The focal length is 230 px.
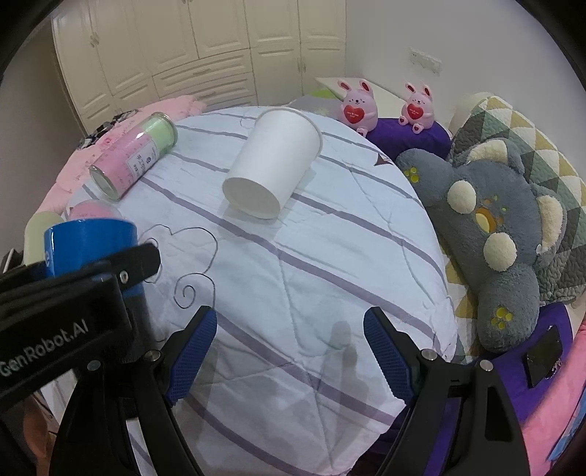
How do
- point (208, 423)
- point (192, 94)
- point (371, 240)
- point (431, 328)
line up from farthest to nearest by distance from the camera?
point (192, 94) > point (371, 240) > point (431, 328) > point (208, 423)

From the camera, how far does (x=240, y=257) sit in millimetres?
174

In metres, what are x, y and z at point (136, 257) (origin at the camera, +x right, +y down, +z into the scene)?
(-0.076, 0.003, 0.093)

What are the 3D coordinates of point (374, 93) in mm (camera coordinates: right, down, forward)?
(513, -949, 1047)

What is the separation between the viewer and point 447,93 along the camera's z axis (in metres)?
0.67

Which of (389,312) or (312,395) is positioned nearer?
(312,395)

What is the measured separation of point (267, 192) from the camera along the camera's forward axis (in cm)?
16.0

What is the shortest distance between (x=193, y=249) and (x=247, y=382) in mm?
116

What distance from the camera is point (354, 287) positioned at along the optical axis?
0.506 feet

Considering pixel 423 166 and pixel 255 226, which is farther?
pixel 423 166

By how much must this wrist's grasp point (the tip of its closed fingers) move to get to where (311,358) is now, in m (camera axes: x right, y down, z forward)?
(0.013, 0.031, 0.000)

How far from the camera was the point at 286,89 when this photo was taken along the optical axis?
1.55 metres

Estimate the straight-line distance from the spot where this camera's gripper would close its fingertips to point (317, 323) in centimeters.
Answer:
2.4

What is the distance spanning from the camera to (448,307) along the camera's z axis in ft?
0.51

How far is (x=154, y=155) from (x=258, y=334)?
0.28 m

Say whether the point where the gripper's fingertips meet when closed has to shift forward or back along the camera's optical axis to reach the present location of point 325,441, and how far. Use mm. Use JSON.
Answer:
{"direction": "back", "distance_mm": 30}

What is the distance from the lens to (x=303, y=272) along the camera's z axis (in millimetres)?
164

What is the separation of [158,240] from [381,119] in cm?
69.4

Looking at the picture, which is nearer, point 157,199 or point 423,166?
point 157,199

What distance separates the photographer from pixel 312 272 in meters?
0.16

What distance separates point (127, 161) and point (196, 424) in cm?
29.2

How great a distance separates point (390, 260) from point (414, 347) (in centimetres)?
9.9

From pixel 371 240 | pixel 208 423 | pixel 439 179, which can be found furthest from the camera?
pixel 439 179

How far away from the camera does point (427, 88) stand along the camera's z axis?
17.98 inches

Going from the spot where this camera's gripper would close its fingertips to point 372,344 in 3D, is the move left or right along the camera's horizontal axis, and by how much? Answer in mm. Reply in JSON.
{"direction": "right", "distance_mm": 40}

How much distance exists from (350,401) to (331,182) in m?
0.19

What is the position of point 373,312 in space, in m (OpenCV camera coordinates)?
(0.041, 0.030, 0.103)
